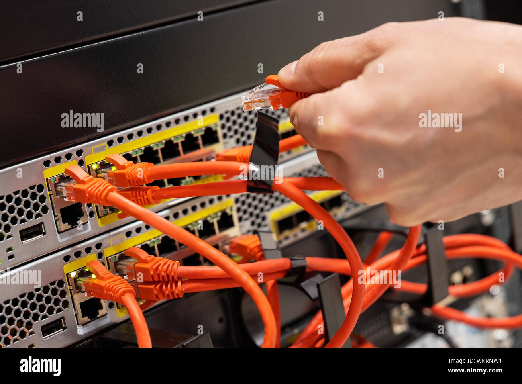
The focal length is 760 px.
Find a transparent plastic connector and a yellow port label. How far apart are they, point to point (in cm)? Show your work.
Transparent plastic connector: pixel (261, 98), depth ≈ 33.7 cm
Yellow port label: pixel (149, 139), depth ≈ 36.8 cm
Offset in the image plane ≈ 5.7 cm
Depth offset = 36.8 - 33.7 = 3.1 cm
Distance = √(offset in the image plane² + depth offset²) = √(5.7² + 3.1²) = 6.5 cm
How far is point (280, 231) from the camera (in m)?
0.428
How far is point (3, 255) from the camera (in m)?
0.333
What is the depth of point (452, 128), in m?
0.298
